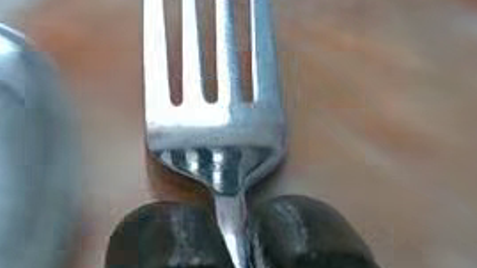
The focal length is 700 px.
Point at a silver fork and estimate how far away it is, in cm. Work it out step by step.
Pixel: (227, 142)
Edges: (145, 131), (283, 124)
Apparent span = √((283 − 145)² + (131 − 124)²) = 138 px
True span ≈ 2.5 cm
Distance = focal length × true span / apparent span = 700 × 2.5 / 138 = 12.7 cm
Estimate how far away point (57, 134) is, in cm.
11.2
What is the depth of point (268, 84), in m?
0.130
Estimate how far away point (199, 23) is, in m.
0.136
